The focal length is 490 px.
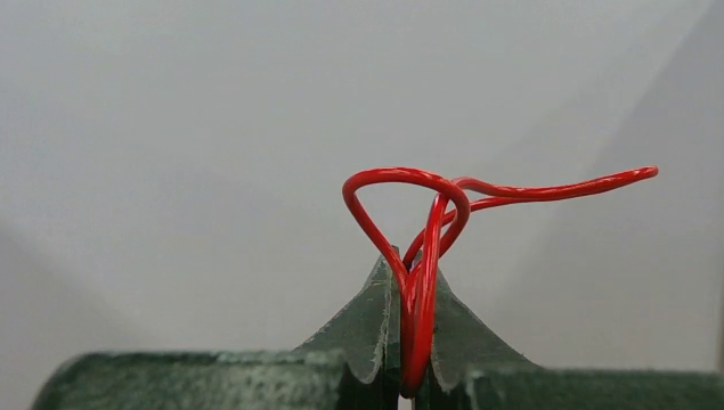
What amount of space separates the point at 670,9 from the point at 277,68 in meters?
0.585

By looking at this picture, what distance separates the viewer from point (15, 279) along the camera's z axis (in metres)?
0.550

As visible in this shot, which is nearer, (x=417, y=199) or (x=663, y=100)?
(x=417, y=199)

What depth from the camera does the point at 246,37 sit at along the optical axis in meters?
0.558

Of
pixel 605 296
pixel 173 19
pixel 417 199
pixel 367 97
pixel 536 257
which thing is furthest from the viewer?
pixel 605 296

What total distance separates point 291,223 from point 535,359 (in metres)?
0.447

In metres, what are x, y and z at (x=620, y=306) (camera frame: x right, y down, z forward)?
(0.434, 0.172, 0.785)

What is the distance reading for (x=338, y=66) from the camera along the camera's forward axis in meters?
0.588

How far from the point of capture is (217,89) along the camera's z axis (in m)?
0.561

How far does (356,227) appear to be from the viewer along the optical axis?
632 millimetres

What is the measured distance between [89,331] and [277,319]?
0.203 meters

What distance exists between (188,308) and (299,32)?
1.129ft

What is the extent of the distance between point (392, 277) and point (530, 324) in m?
0.692

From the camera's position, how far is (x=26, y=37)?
1.682 feet

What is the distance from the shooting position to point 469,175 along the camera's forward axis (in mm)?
658

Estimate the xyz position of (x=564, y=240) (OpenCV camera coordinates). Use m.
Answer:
(0.309, 0.055, 0.723)

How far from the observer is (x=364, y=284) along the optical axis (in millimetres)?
649

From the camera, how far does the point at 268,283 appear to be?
0.616m

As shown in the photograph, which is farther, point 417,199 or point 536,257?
point 536,257

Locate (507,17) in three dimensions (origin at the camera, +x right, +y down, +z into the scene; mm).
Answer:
(191, -246, 627)

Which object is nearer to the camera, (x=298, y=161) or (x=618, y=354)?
(x=298, y=161)

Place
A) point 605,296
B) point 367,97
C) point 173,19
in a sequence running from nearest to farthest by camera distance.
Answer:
1. point 173,19
2. point 367,97
3. point 605,296

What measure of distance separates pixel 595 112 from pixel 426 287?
2.254 ft
